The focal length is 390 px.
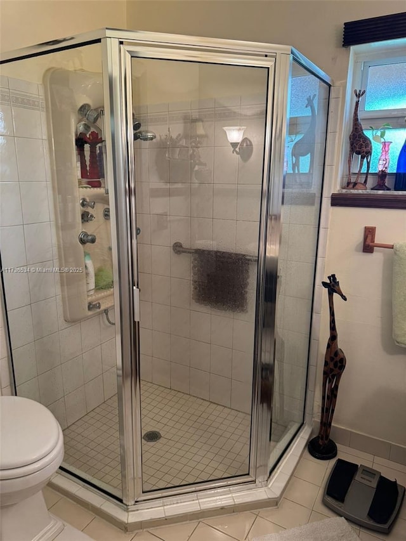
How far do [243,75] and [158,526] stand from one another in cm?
187

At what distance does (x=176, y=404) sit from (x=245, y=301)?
2.40ft

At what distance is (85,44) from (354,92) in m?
1.28

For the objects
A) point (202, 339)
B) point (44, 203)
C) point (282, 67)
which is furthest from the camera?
point (202, 339)

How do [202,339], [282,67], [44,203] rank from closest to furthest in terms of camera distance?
[282,67]
[44,203]
[202,339]

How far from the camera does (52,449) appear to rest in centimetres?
140

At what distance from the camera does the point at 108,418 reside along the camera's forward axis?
5.67 feet

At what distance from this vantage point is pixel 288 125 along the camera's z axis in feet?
4.88

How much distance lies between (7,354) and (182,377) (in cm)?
91

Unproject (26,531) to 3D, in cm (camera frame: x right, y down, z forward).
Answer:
(-69, 102, 150)

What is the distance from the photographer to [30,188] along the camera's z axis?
174 cm

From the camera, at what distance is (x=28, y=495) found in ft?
4.52

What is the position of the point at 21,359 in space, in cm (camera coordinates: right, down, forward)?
(-88, 43, 187)

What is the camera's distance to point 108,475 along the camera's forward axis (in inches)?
67.2

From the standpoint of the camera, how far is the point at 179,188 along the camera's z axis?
1.90m

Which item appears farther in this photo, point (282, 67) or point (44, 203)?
point (44, 203)

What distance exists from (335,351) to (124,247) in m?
1.18

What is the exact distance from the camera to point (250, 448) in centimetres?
180

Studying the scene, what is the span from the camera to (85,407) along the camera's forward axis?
1879mm

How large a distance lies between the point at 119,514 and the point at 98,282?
98 cm

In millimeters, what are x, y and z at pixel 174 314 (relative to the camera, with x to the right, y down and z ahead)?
(-150, 235, 2041)

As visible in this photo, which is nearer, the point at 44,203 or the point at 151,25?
the point at 44,203
